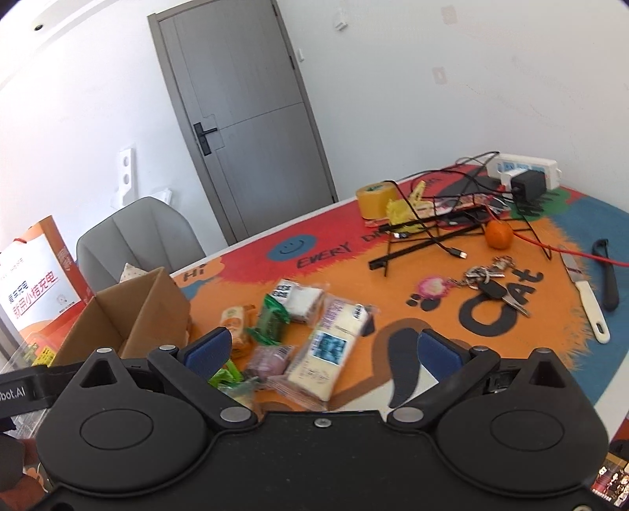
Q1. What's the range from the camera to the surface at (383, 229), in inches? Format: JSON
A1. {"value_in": 18.5}

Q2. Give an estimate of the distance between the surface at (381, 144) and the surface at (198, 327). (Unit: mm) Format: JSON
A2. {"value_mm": 1113}

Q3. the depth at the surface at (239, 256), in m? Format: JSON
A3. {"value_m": 0.577}

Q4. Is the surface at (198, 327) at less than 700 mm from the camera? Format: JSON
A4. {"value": true}

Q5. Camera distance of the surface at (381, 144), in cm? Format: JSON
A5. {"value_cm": 121.9}

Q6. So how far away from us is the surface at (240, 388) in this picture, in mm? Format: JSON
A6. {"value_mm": 252}

